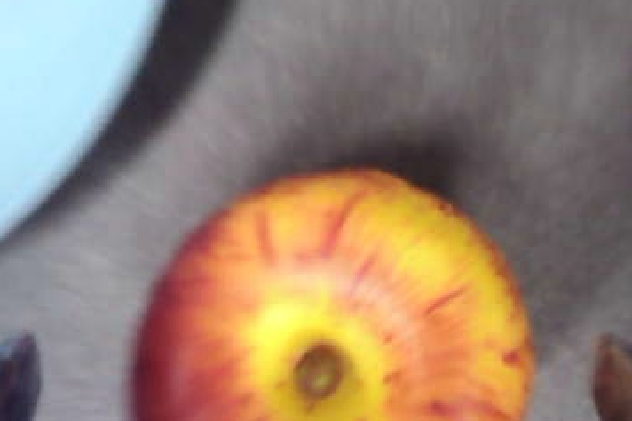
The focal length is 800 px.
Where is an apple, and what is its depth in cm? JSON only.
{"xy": [332, 368], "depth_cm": 12.7}
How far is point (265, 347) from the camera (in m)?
0.126
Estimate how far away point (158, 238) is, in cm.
18.6
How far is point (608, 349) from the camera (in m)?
0.124
